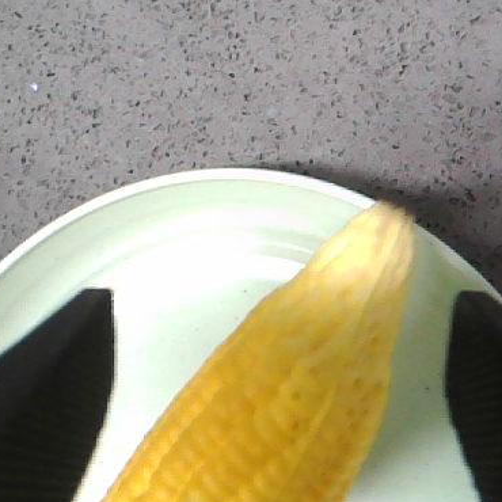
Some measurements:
[request] Would a 10 cm advance of the TCP along its approach vector fall short of the white plate at x=189, y=246?
A. Yes B. No
[reply] B. No
[request] Gripper needs to go left or right to reach the white plate at x=189, y=246?
A. right B. left
[reply] B. left
